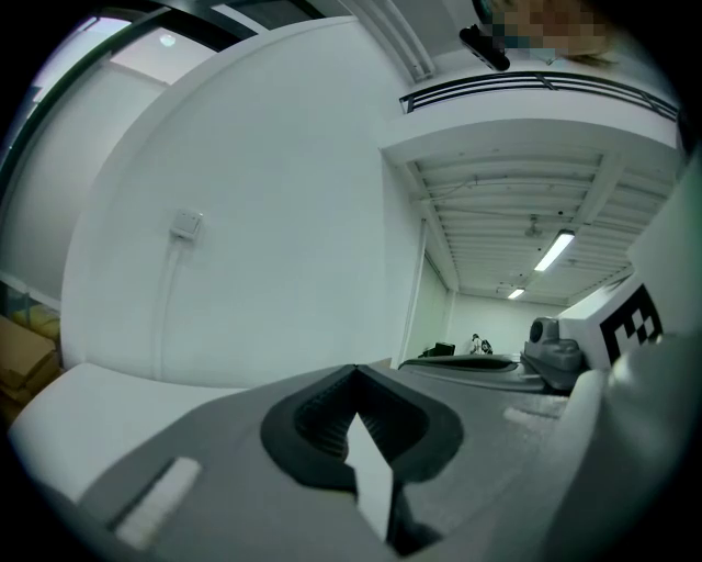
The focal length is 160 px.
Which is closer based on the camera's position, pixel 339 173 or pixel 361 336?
pixel 339 173

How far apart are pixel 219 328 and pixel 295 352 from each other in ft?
1.149

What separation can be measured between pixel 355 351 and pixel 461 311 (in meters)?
4.722

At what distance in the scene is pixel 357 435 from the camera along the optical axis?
391 mm

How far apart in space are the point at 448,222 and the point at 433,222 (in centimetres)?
37.1

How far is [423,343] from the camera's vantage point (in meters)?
3.033

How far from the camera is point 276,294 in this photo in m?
0.633

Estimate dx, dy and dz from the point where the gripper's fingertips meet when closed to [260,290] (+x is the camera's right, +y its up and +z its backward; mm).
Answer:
(-358, 29, -471)

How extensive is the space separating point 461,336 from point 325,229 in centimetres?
510.9

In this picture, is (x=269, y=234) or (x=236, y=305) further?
(x=269, y=234)

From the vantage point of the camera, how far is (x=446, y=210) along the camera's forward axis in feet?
6.081

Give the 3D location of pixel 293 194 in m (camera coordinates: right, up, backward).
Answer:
(-0.253, 0.382, -0.636)

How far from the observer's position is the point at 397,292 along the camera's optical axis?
58.86 inches

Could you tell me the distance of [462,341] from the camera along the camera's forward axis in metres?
4.160

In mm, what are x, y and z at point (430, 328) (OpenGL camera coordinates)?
(1679, -968, -3306)

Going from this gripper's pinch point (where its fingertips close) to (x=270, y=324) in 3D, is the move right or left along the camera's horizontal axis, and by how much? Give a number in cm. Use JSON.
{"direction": "left", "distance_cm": 33.9}

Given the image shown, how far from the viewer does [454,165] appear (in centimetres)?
123.0

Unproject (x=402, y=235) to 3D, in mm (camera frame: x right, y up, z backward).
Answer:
(459, 451, -1467)

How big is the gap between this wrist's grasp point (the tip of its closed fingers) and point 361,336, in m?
1.043

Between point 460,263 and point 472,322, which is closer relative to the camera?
point 460,263

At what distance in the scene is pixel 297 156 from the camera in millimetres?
615

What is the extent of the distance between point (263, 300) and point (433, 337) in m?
4.058

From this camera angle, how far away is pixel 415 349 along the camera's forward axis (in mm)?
2641

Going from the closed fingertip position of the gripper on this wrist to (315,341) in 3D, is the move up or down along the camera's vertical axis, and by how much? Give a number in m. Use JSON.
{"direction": "down", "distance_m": 0.240}

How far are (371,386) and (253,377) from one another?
69.9cm

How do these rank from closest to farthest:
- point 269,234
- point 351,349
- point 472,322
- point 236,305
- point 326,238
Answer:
point 236,305 < point 269,234 < point 326,238 < point 351,349 < point 472,322

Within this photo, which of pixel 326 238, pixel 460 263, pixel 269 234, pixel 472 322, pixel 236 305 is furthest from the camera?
pixel 472 322
